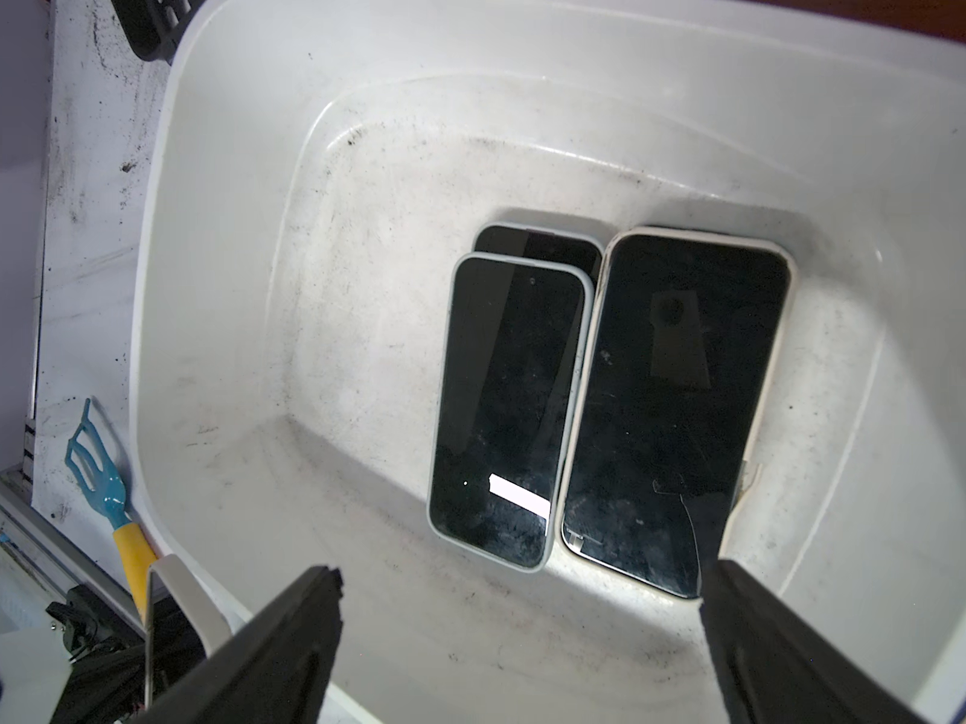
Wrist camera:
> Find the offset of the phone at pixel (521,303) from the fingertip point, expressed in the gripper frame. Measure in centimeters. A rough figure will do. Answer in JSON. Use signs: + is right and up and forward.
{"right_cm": 0, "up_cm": 2, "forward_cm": 13}
